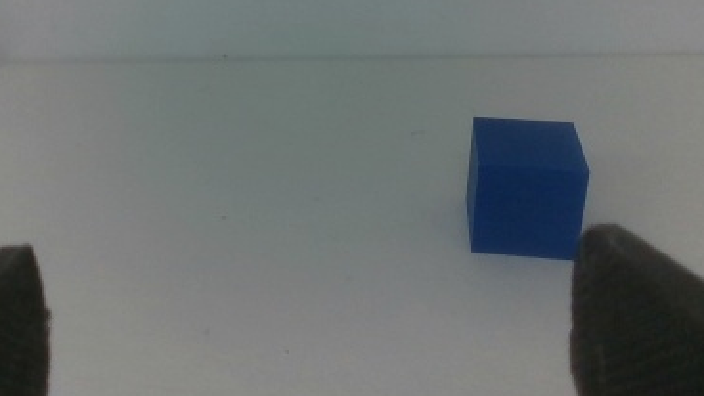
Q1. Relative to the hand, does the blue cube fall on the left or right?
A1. right

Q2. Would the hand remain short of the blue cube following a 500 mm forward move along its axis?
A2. no

